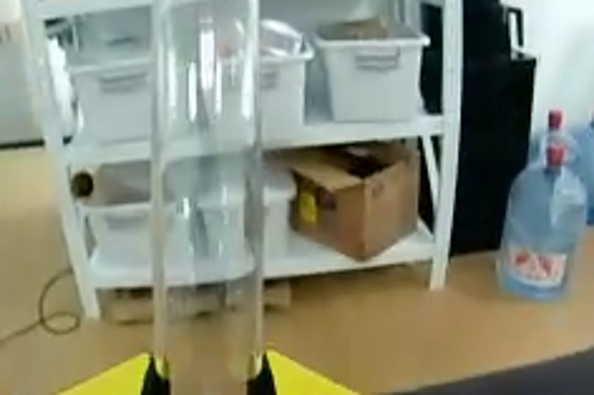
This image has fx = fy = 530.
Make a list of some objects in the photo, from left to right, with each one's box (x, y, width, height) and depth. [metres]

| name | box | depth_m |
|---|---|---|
| white metal shelf | [65, 113, 378, 56] | 1.441 |
| white plastic bin | [68, 43, 83, 98] | 1.363 |
| white metal shelf | [88, 224, 347, 65] | 1.594 |
| white plastic bin | [257, 20, 58, 121] | 1.260 |
| brown cardboard box | [284, 143, 136, 119] | 1.478 |
| white plastic bin | [315, 20, 113, 101] | 1.342 |
| blue water jug | [498, 143, 88, 156] | 1.388 |

